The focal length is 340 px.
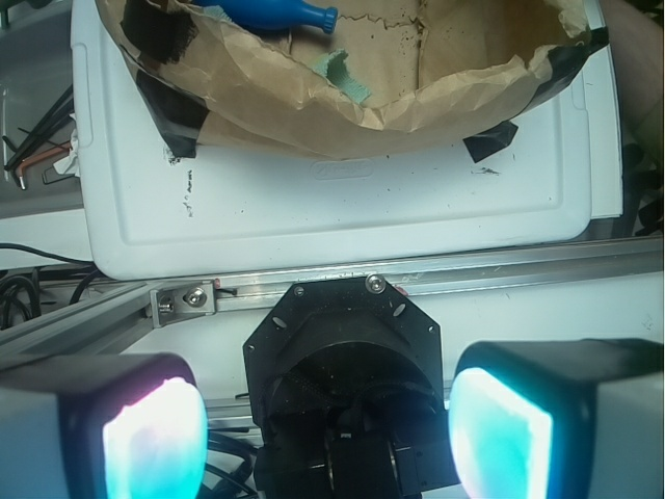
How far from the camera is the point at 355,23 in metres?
0.25

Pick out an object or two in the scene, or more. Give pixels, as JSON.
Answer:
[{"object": "bottle", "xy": [271, 14]}, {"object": "metal rail", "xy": [498, 271]}]
